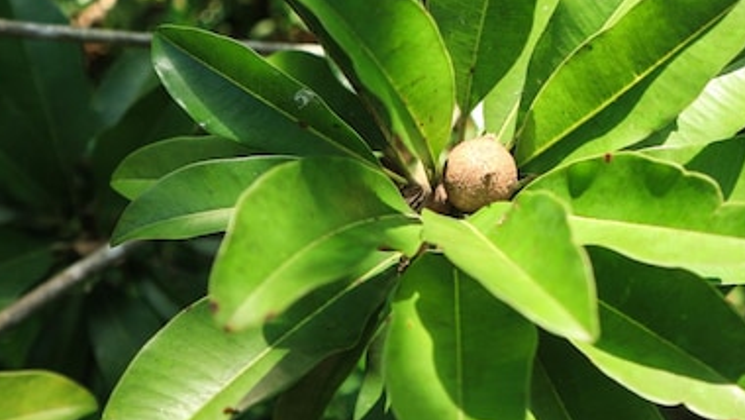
depth of the sapodilla fruit at (479, 173):
40 cm.
depth of the sunlit leaf at (457, 387):
35 cm.
depth of the surface at (344, 299):
40 cm.
depth of the surface at (698, 144):
41 cm.
depth of the surface at (622, 212):
38 cm.
depth of the surface at (259, 256):
34 cm.
